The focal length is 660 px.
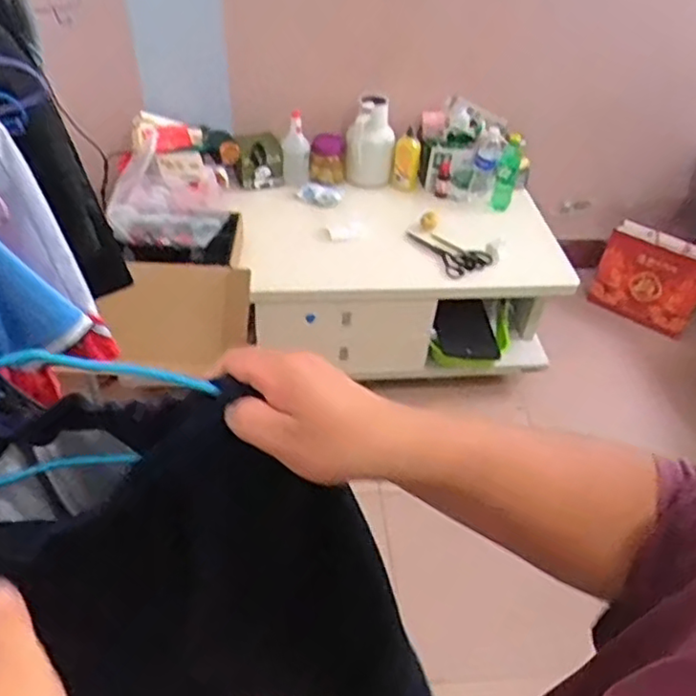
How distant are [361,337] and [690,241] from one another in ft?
3.42

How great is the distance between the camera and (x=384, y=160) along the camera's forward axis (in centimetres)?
200.9

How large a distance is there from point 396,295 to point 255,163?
1.996 feet

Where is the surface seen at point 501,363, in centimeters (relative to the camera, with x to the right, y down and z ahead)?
(43.8, 4.5, 188.5)

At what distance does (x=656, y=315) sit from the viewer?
6.938ft

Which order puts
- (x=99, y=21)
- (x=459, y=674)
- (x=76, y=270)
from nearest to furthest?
(x=76, y=270), (x=459, y=674), (x=99, y=21)

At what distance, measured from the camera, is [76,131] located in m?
1.80

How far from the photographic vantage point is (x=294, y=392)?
1.228 ft

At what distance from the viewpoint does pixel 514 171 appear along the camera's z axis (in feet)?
6.09

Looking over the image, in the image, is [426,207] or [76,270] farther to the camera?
[426,207]

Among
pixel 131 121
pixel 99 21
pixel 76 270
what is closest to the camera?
pixel 76 270

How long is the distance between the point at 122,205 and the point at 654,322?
5.452 feet

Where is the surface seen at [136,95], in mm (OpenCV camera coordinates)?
(-603, -720, 1881)

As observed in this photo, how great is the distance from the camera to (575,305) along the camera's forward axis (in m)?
2.13

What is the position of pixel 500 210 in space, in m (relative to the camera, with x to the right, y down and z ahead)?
(0.440, -0.396, 1.907)

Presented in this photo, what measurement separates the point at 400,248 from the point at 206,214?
53.7 cm

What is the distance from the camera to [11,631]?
0.33 m

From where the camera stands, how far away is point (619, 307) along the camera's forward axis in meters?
2.20

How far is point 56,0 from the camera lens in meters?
1.10

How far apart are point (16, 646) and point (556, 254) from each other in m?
1.68

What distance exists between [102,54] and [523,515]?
69.38 inches

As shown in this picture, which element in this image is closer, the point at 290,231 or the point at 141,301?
the point at 141,301

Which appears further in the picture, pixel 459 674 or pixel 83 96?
pixel 83 96
